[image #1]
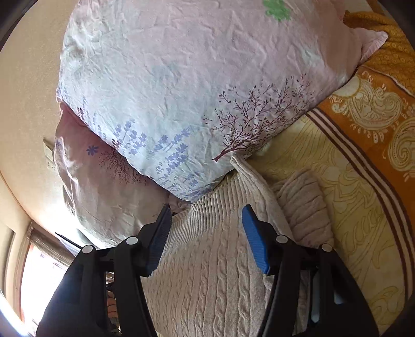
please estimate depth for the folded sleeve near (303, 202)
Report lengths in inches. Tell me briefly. About 4.2 inches.
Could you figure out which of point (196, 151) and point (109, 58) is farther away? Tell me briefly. I think point (196, 151).
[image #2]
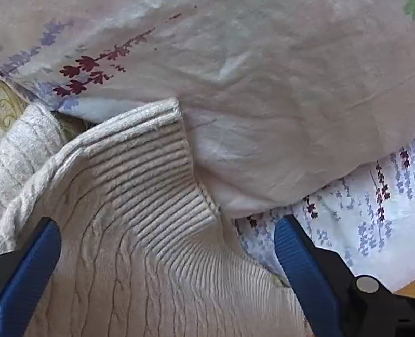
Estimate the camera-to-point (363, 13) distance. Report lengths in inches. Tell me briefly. That's 4.3 inches.
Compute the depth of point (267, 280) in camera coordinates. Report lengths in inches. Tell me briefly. 14.7 inches.
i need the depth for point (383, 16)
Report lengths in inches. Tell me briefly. Maybe 4.4 inches.
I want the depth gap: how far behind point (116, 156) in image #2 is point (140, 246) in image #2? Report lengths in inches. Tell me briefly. Point (140, 246) in image #2 sits 1.5 inches further back.
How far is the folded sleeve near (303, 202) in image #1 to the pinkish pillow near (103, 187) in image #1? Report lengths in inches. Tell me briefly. About 12.4 inches.
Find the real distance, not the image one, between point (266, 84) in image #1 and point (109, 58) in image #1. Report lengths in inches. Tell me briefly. Close to 5.6 inches.
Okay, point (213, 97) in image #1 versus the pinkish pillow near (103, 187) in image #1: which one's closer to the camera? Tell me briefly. Point (213, 97) in image #1, I think.
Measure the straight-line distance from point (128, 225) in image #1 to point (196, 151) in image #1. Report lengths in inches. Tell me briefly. The distance is about 9.8 inches.
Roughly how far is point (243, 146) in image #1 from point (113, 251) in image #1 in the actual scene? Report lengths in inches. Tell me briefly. Around 6.3 inches.
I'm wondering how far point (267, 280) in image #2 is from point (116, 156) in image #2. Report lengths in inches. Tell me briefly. It's about 11.6 inches.
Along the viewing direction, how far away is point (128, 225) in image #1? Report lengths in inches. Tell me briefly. About 11.9 inches.
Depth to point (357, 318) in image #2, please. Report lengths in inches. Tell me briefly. 2.8 inches.
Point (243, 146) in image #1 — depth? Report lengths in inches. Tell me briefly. Somewhere near 7.0 inches.
